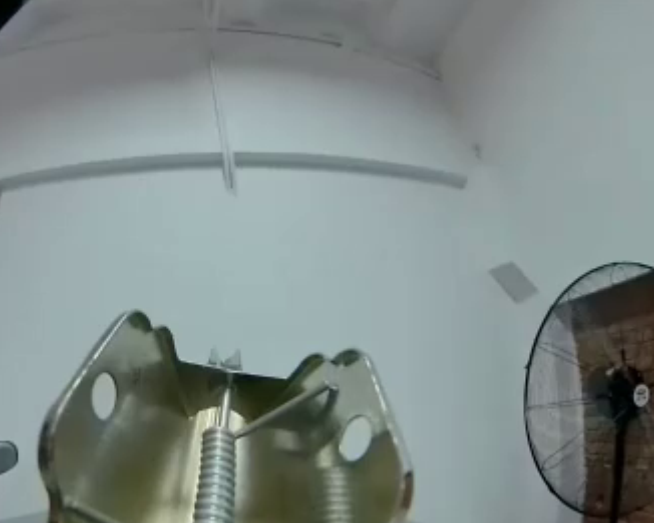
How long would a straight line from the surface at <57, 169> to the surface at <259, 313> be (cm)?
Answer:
Looks like 102.6 cm.
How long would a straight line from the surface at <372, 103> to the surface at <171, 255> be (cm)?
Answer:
Looks like 131.7 cm.
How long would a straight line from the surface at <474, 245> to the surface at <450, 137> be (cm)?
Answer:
Looks like 63.6 cm.
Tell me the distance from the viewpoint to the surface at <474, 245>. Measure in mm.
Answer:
About 1617 mm.
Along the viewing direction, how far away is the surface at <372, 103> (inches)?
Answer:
The surface at <372, 103> sits about 65.7 in away.
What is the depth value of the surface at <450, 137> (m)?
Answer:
1.803 m from the camera.
